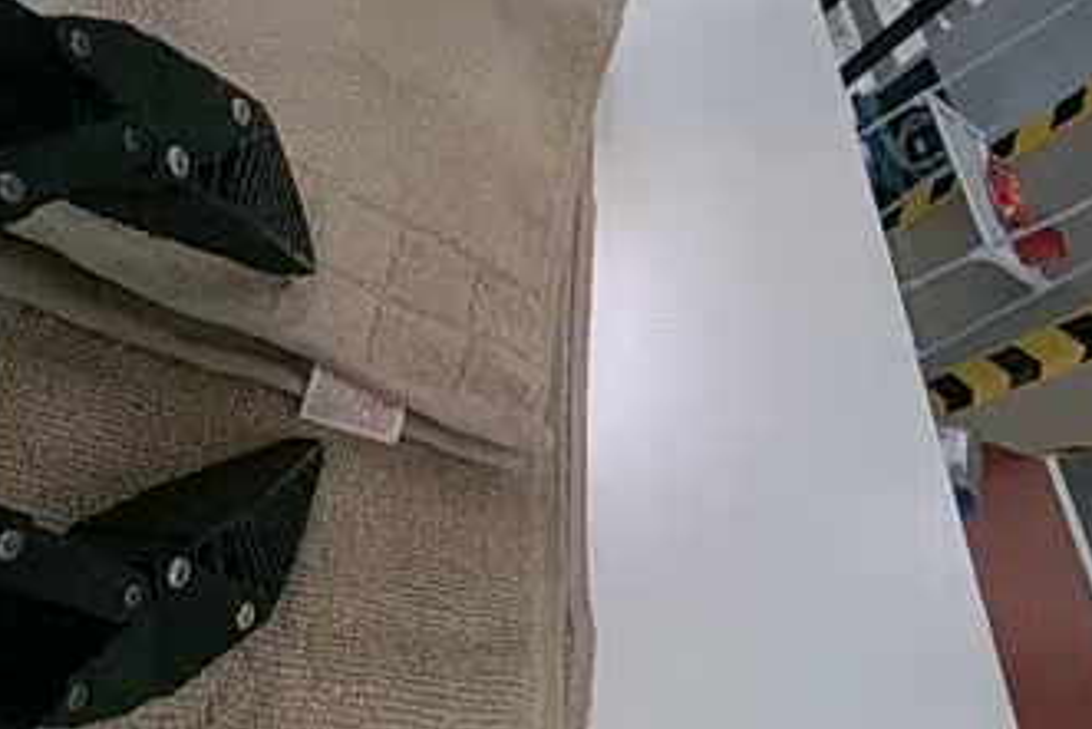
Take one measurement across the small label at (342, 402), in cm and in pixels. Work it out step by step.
Physical size ≈ 3.0 cm
Edges: (305, 390), (405, 424)
Size in the image = √((405 − 305)² + (424 − 390)²) = 106 px
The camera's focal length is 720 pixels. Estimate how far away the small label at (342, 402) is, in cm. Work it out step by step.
Depth = focal length × physical size ÷ size in the image = 720 × 3.0 ÷ 106 = 20.4 cm
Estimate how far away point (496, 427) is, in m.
0.23
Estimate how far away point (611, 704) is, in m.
0.22
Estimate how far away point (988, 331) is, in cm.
202.0
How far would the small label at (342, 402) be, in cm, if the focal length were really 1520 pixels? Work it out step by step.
Depth = focal length × physical size ÷ size in the image = 1520 × 3.0 ÷ 106 = 43.0 cm
